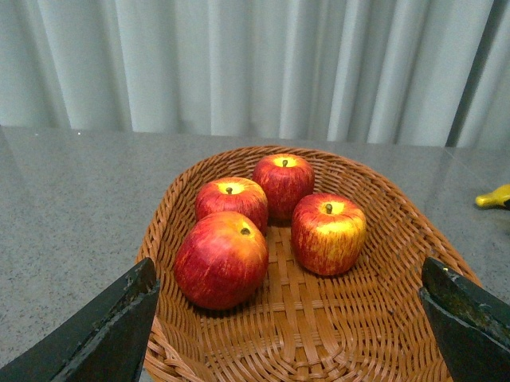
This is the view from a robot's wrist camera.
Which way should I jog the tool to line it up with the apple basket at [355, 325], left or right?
right
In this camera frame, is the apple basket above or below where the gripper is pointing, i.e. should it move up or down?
down
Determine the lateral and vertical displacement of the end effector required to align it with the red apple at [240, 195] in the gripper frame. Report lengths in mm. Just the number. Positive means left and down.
[22, 78]
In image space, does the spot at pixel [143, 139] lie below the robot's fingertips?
no
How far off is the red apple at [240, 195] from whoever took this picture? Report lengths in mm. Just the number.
295
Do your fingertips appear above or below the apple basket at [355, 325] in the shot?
above
